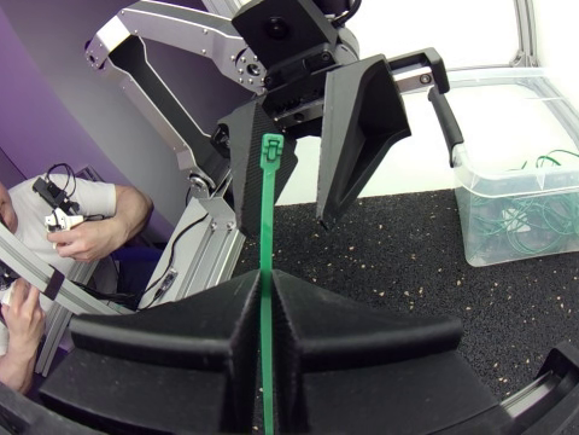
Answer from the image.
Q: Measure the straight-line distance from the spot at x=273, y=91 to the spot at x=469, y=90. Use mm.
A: ~626 millimetres
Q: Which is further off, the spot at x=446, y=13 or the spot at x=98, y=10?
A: My answer is the spot at x=98, y=10.
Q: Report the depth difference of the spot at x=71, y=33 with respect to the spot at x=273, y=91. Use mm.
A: About 662 millimetres further away.
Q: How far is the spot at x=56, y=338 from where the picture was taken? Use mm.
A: Close to 461 millimetres.
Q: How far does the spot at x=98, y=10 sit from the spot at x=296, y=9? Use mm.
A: Looks like 1675 millimetres.
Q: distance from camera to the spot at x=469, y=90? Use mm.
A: Its depth is about 515 millimetres.
